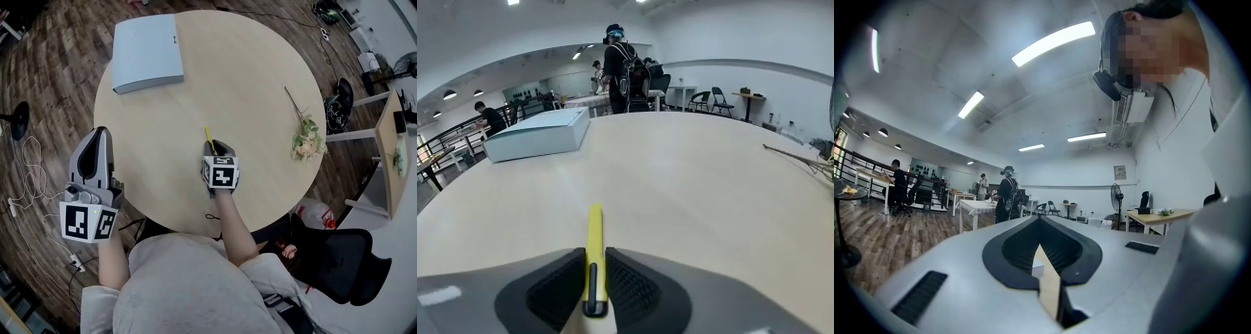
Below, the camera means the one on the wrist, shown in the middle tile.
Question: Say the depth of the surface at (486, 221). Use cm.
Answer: 13.1 cm

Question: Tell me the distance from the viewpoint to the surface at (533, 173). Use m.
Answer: 0.239 m

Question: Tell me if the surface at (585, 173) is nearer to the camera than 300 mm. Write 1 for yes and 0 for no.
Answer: 1

